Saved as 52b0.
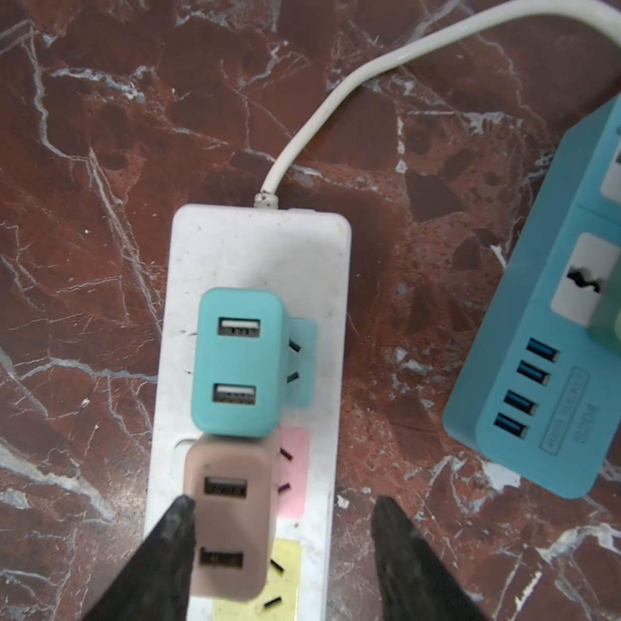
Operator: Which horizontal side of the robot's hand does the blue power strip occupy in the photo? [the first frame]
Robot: right
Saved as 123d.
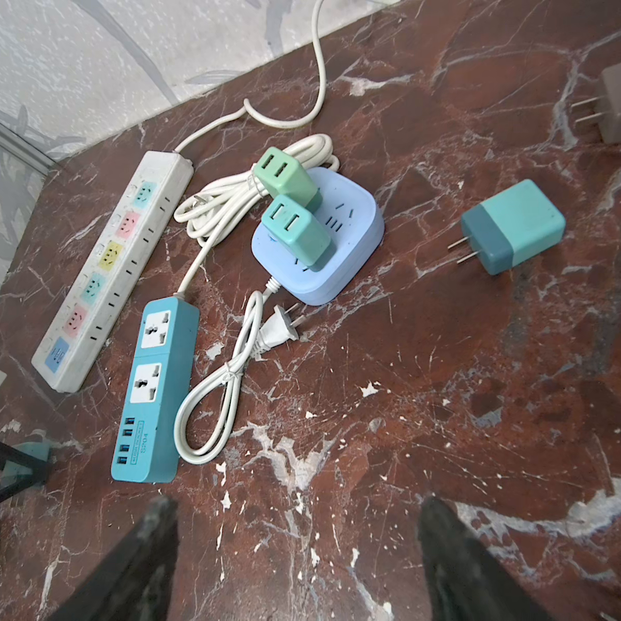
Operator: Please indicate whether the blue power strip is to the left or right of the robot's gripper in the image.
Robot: left
